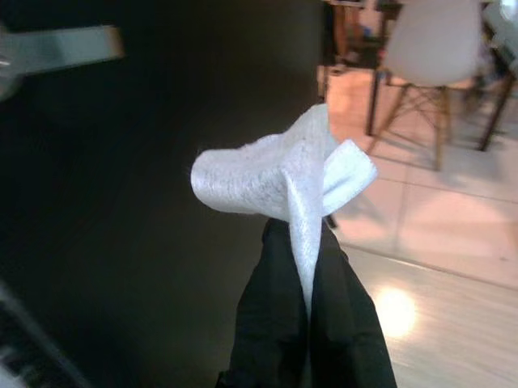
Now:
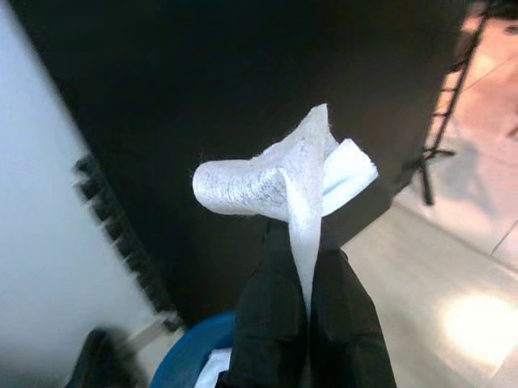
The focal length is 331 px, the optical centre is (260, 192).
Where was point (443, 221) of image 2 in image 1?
[350, 239]
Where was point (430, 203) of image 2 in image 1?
[334, 226]
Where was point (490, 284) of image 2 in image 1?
[402, 280]
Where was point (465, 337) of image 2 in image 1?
[401, 334]
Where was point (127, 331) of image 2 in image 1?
out of view
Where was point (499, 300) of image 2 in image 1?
[413, 291]
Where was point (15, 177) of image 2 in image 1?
out of view
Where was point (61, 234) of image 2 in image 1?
out of view
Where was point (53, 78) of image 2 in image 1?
out of view
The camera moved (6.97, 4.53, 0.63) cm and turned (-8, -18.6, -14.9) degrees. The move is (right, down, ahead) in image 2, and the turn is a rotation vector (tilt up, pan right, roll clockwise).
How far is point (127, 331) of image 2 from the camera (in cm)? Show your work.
Match in image 1: out of view, so can't triangulate
Depth by eye ≈ 78.7 cm
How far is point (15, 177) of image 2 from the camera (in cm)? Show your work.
Match in image 1: out of view, so can't triangulate
Depth by eye ≈ 46.0 cm
